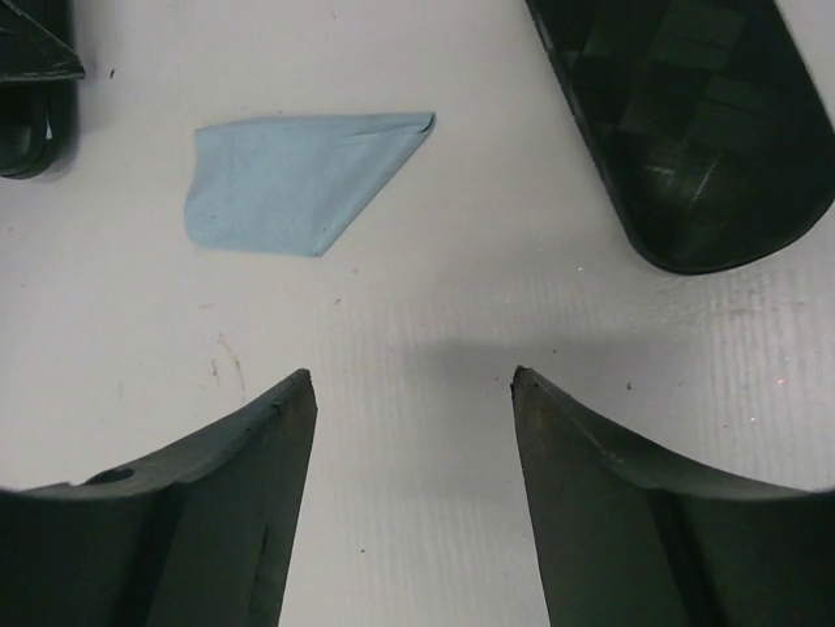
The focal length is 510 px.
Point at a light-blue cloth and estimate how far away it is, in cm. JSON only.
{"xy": [282, 183], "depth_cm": 24.9}
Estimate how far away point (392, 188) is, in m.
0.226
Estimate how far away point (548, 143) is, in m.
0.197
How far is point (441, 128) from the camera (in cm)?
21.6
